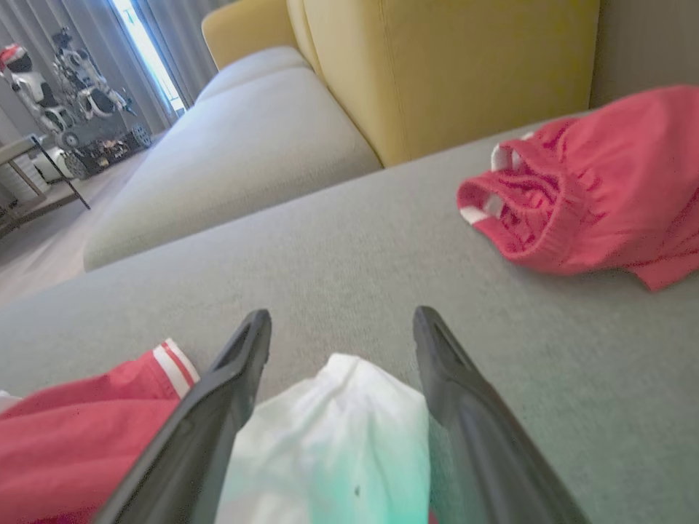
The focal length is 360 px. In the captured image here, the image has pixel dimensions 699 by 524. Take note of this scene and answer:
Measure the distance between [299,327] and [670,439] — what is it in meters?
0.19

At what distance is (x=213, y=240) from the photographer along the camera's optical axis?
38.0 cm

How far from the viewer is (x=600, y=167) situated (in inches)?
8.12

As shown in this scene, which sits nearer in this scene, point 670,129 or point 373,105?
point 670,129

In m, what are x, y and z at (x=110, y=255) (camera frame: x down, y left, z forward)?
(-0.012, 0.410, 0.598)

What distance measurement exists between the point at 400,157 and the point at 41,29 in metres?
3.93

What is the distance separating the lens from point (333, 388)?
0.16 m

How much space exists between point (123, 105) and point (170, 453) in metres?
3.68

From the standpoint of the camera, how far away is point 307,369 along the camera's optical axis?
0.20 meters

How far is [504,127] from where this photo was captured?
0.54 m

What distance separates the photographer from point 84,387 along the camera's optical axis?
0.18m

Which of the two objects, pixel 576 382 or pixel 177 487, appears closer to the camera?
pixel 177 487

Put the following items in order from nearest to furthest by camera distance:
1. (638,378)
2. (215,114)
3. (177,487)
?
(177,487), (638,378), (215,114)

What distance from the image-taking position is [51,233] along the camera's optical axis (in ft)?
6.43

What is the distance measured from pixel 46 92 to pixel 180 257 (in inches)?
149.11

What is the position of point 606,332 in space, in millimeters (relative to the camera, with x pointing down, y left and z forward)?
(35, -127, 176)

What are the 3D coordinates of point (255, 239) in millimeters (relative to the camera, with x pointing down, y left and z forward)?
(-22, 93, 352)

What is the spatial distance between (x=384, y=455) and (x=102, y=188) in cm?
293.3

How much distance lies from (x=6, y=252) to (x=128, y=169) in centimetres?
99.2

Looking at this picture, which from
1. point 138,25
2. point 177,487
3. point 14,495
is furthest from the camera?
point 138,25

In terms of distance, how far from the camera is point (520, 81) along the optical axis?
0.51 m

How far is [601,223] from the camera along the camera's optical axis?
0.19 metres

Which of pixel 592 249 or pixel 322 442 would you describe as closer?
pixel 322 442
